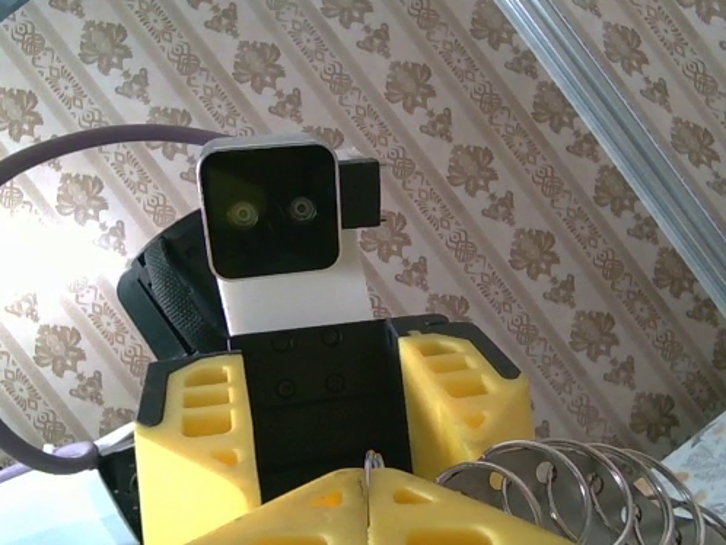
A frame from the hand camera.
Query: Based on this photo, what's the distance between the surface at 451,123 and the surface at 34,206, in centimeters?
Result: 54.7 cm
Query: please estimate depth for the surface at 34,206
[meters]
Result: 0.721 m
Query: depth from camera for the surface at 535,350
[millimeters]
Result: 751 mm
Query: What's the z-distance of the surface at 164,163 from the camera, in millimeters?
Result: 729 mm
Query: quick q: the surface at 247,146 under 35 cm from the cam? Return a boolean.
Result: true
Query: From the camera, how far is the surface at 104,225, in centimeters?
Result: 72.6 cm
